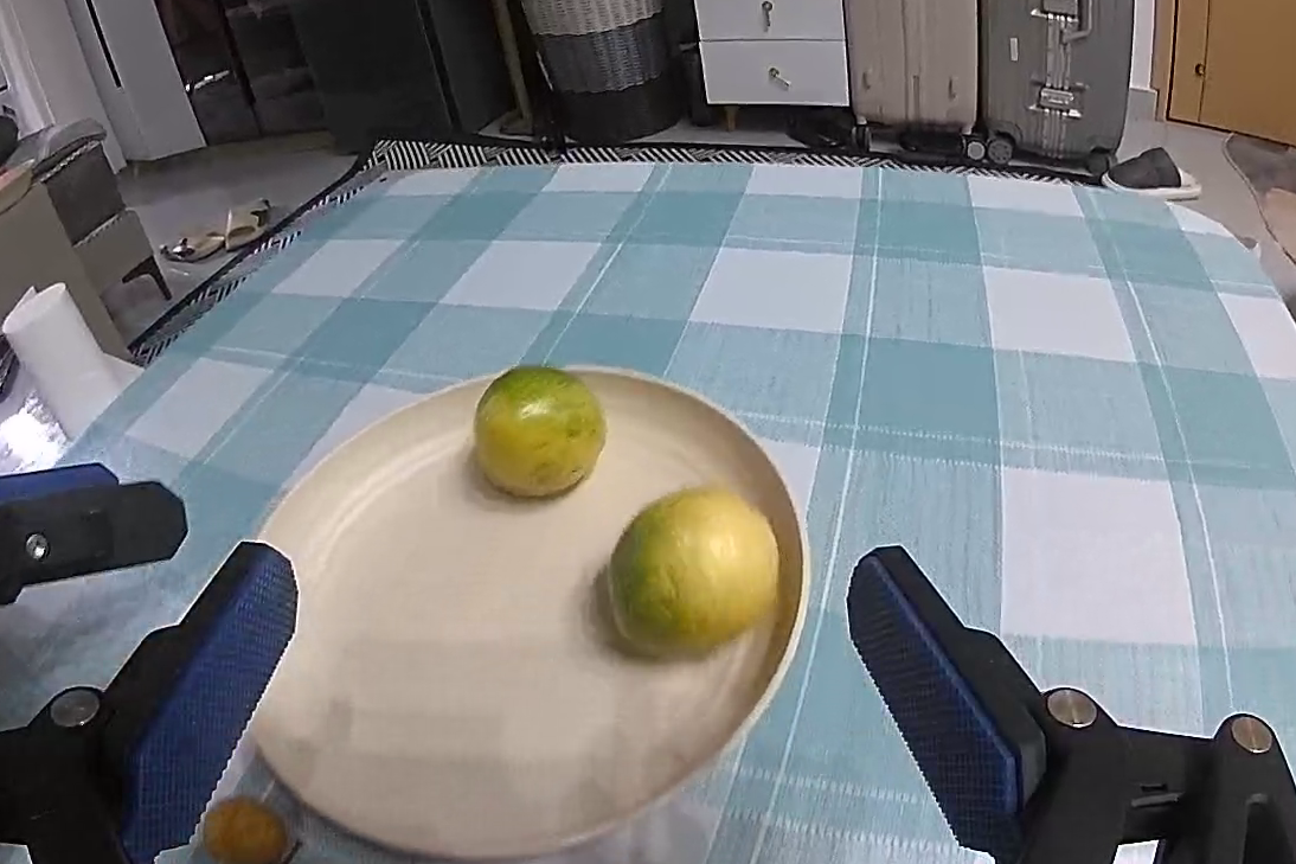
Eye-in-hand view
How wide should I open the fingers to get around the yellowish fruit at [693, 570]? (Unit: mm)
53 mm
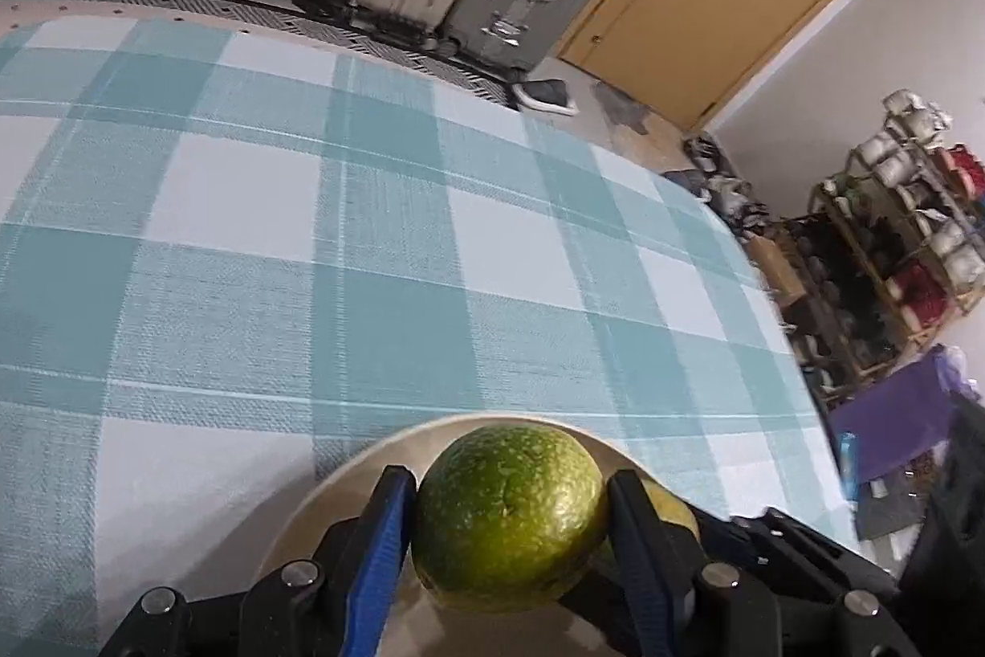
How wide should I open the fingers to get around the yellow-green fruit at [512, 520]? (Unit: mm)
42 mm
